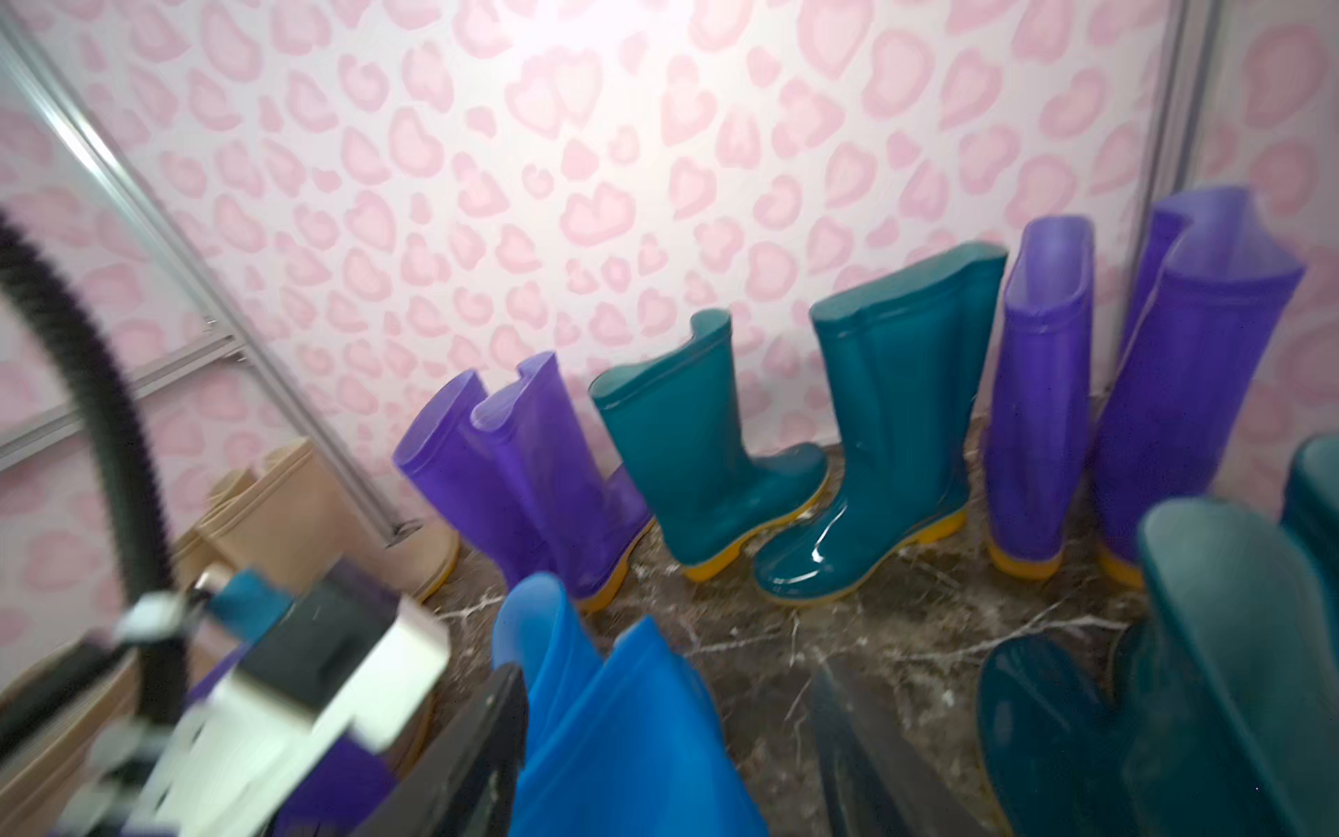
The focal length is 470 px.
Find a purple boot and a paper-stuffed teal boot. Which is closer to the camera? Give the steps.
Purple boot: at (495, 455), depth ≈ 43.9 cm
Paper-stuffed teal boot: at (904, 329), depth ≈ 37.1 cm
Depths: 37.1 < 43.9
Closer: paper-stuffed teal boot
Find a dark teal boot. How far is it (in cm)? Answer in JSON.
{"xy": [1104, 777], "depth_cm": 26.5}
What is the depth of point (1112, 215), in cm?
52.8
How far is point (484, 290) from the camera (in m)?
0.668
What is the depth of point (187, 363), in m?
0.645
